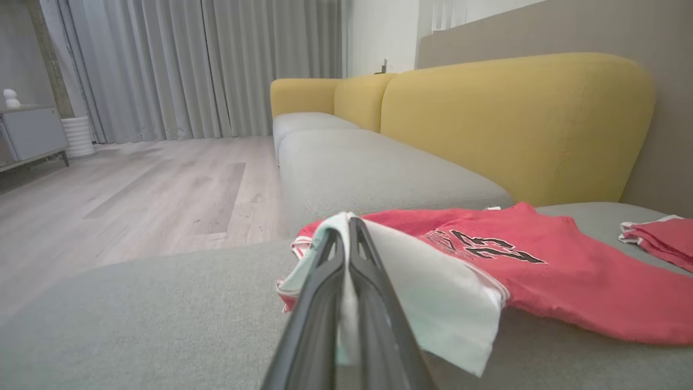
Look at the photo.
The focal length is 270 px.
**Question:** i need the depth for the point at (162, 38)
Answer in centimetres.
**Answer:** 270

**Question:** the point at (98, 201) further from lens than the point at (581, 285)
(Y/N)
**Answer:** Y.

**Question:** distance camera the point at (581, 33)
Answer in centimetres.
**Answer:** 78

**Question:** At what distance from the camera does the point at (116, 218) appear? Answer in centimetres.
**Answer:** 123

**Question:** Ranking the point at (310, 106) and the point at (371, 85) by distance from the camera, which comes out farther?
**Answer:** point at (310, 106)

